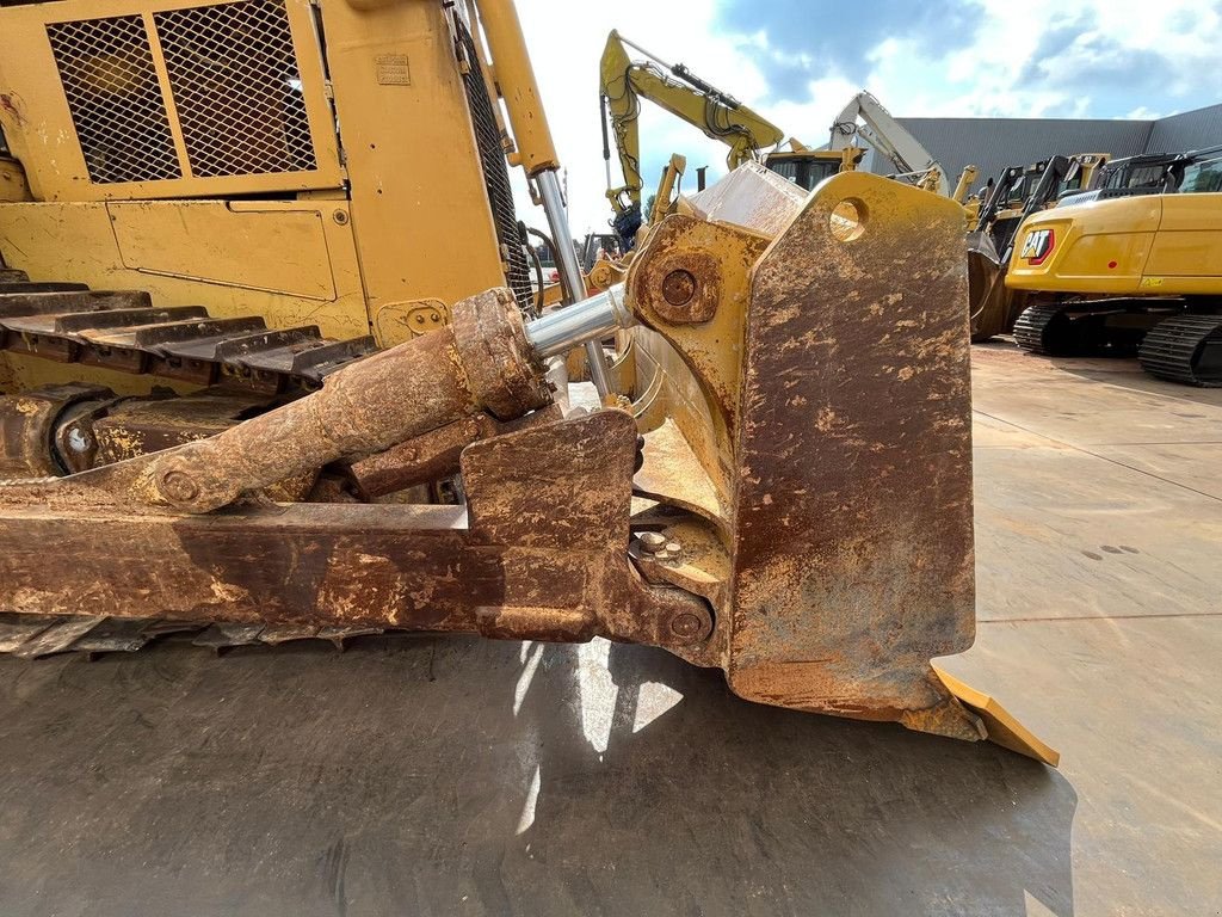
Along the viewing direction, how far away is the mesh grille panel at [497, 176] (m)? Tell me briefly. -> Looks like 2.57 m.
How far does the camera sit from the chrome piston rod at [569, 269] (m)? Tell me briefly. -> Close to 2.55 m.
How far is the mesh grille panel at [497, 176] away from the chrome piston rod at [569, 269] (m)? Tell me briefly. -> Around 0.46 m.
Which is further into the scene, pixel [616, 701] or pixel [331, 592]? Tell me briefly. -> Farther: pixel [616, 701]
